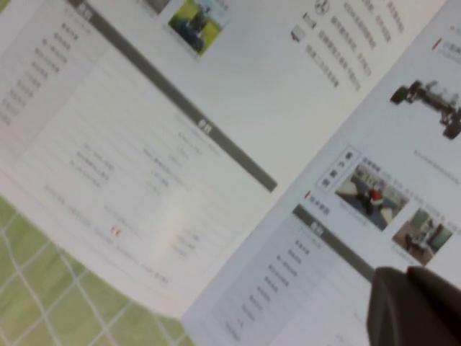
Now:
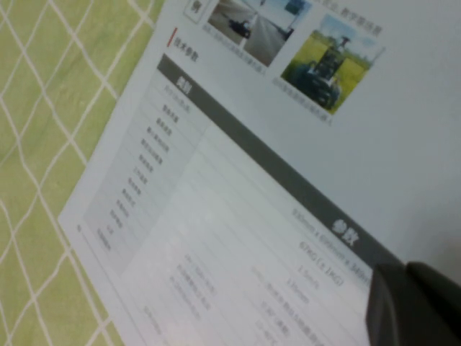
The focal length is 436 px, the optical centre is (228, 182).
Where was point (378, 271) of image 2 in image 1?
on the gripper
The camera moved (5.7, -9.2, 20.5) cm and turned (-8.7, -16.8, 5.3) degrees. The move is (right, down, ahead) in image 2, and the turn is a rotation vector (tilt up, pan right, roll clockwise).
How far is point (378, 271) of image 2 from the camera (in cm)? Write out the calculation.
In image 1: it moves with the camera, so can't triangulate
Depth by eye ≈ 11.3 cm
